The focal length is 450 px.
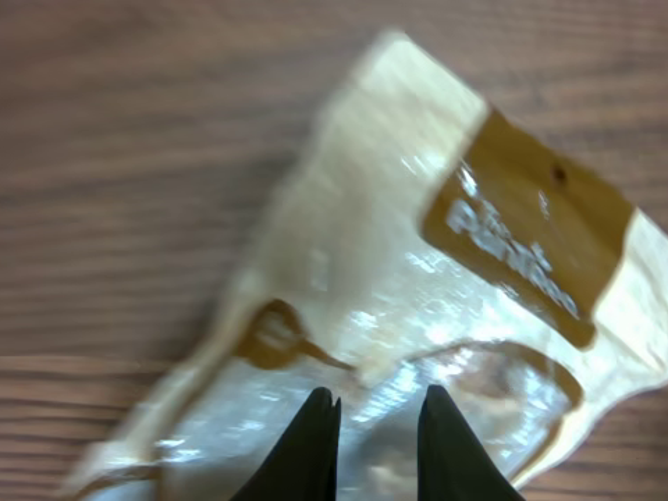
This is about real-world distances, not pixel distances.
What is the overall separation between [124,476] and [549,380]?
142mm

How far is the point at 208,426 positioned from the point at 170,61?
12.1 cm

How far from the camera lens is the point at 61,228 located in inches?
6.22

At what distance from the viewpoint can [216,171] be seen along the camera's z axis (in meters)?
0.158

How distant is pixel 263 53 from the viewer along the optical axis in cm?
15.7

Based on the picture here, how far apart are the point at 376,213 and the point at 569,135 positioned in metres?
0.082

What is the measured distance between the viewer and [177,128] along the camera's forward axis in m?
0.158

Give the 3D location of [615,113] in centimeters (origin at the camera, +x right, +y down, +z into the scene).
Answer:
(10.6, -5.2, 16.0)

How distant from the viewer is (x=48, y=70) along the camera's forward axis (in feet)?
0.512

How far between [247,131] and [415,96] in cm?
5.8

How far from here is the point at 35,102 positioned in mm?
156

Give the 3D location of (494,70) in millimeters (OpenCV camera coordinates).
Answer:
(58, -65, 159)

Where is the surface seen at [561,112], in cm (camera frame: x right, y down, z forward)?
(8.4, -5.1, 16.0)

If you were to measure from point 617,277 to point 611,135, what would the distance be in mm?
55

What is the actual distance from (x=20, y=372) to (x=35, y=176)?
66 mm

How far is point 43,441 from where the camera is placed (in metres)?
0.161

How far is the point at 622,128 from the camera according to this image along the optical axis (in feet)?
0.526

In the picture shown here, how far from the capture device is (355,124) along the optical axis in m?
0.146
